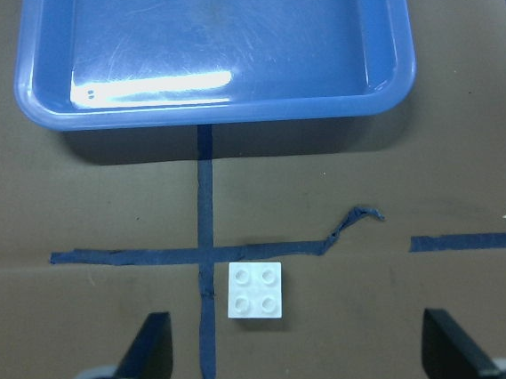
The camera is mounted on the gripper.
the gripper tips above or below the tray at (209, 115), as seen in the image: below
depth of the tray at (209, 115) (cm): 25.9
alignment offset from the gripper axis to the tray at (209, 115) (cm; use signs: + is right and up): [-4.6, 8.2]
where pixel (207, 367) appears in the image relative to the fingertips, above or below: below
